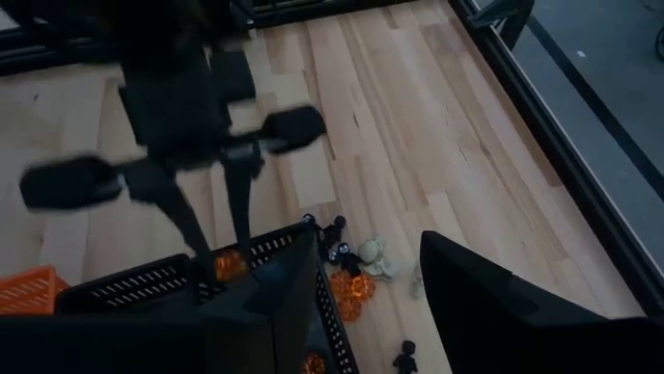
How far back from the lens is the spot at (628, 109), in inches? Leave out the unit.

58.2

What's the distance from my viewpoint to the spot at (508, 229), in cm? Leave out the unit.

35.6

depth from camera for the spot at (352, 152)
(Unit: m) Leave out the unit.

0.406

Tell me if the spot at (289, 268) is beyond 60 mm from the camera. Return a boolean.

true

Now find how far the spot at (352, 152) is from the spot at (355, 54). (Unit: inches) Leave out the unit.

6.7

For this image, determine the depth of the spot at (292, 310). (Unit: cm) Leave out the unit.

7.4

